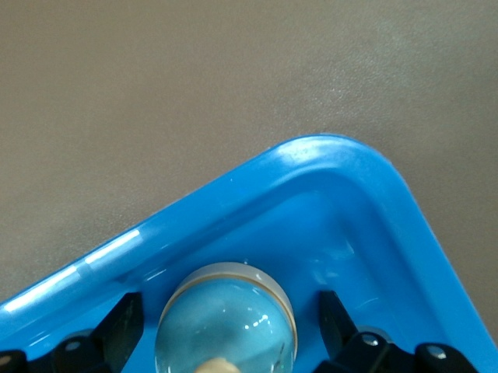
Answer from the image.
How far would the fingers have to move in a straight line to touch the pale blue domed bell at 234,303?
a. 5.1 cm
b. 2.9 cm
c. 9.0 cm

a

